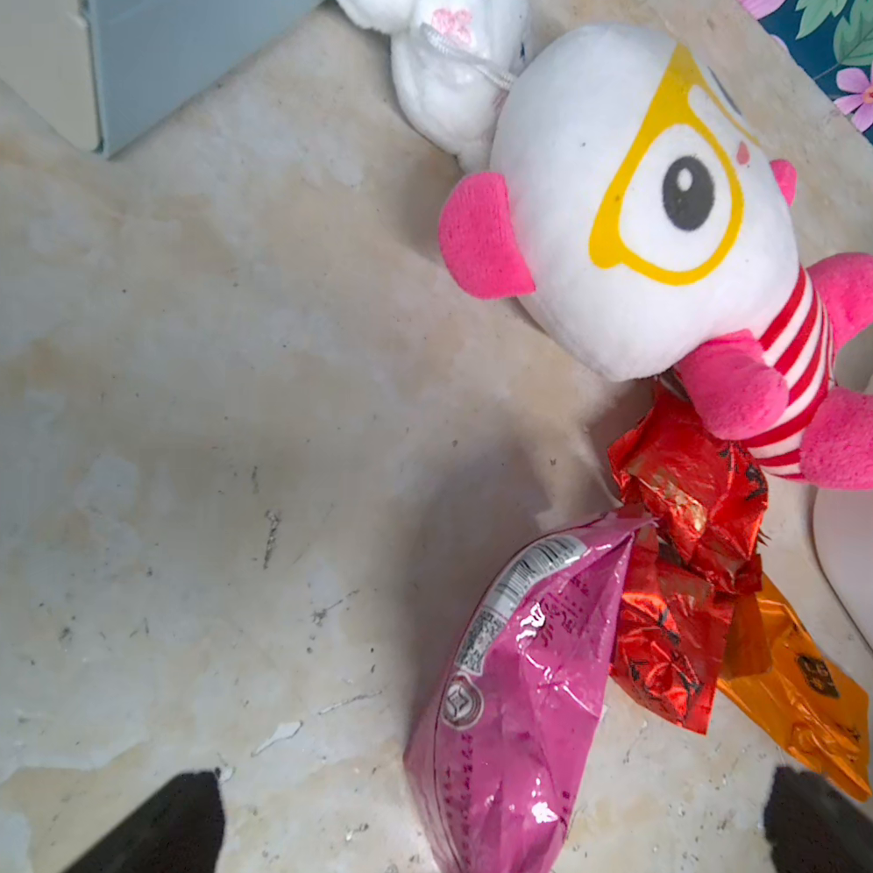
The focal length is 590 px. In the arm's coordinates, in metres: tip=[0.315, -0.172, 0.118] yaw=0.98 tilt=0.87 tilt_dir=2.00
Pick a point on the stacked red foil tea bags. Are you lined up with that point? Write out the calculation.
Stacked red foil tea bags: at (685, 503)
Going straight down, the gripper lands at: (330, 717)
Gap right in the picture: about 0.127 m
Gap up in the picture: about 0.069 m
Picture right, in the arm's axes = (cos(yaw), sin(yaw)) = (cos(0.98), sin(0.98)) = (0.557, 0.830)
Picture up, in the arm's axes = (-sin(yaw), cos(yaw)) = (-0.830, 0.557)
Move = gap right * picture right + gap up * picture up = 0.127 * (0.557, 0.830) + 0.069 * (-0.830, 0.557) = (0.013, 0.144) m
Goal = tip + move = (0.315, -0.172) + (0.013, 0.144) = (0.328, -0.028) m
Length of the move = sqrt(0.013^2 + 0.144^2) = 0.145 m
Lined up (within 0.02 m)? 0.145 >= 0.02, so no
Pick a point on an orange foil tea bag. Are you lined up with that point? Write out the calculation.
Orange foil tea bag: at (799, 705)
Going straight down, the gripper lands at: (330, 717)
Gap right in the picture: about 0.206 m
Gap up in the picture: about -0.009 m (measured parallel to the ground, though from here the point appears above the landing spot)
Picture right, in the arm's axes = (cos(yaw), sin(yaw)) = (cos(0.98), sin(0.98)) = (0.557, 0.830)
Picture up, in the arm's axes = (-sin(yaw), cos(yaw)) = (-0.830, 0.557)
Move = gap right * picture right + gap up * picture up = 0.206 * (0.557, 0.830) + (-0.009) * (-0.830, 0.557) = (0.122, 0.166) m
Goal = tip + move = (0.315, -0.172) + (0.122, 0.166) = (0.437, -0.006) m
Length of the move = sqrt(0.122^2 + 0.166^2) = 0.206 m
Lined up (within 0.02 m)? 0.206 >= 0.02, so no
